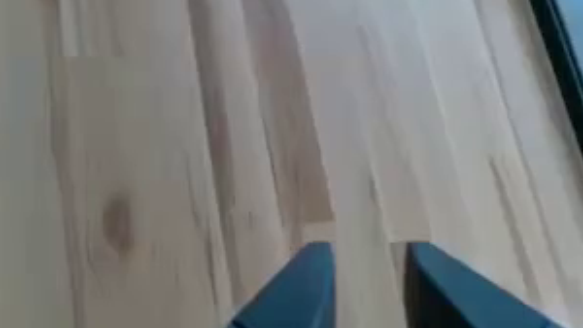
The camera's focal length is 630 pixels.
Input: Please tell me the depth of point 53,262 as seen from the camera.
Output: 35.0 centimetres.
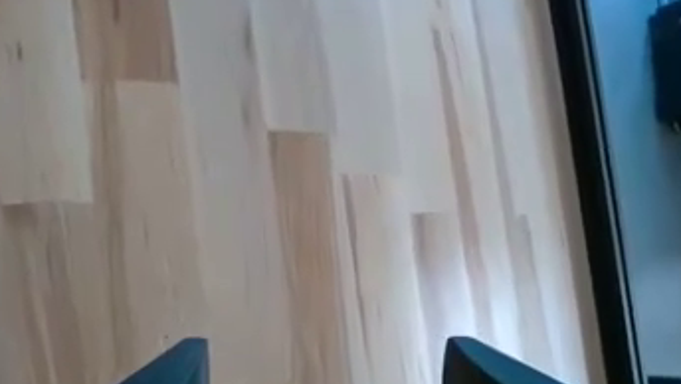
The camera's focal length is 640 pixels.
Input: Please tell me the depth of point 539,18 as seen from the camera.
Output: 49.2 centimetres.
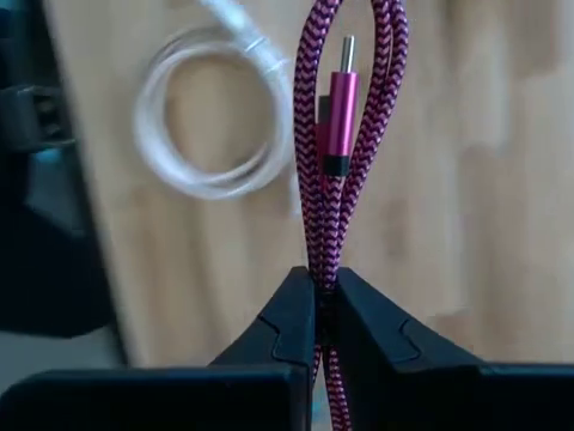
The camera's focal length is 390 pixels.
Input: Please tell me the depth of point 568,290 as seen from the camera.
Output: 32.7 centimetres.
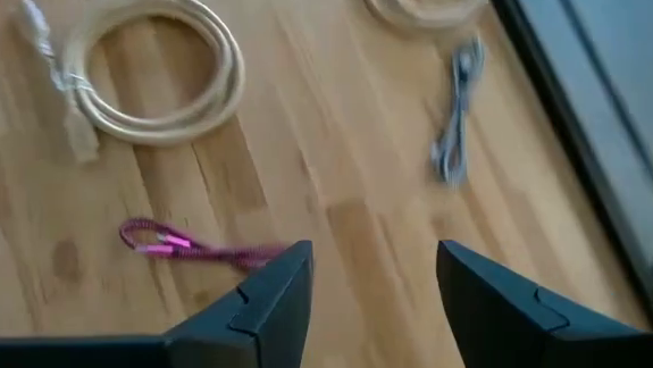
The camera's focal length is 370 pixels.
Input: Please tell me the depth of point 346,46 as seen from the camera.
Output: 37.2 centimetres.
